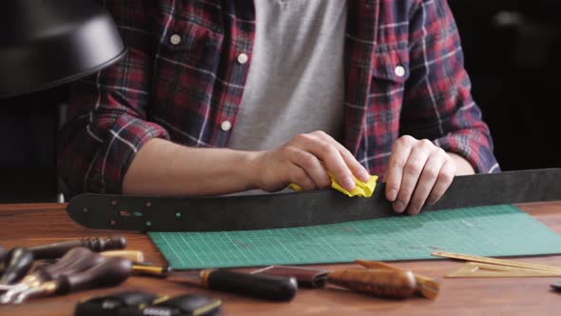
the brown wooden handle at pixel x=79, y=243 camera depth: 1.36 m
the brown wooden handle at pixel x=79, y=243 len: 0.11 m
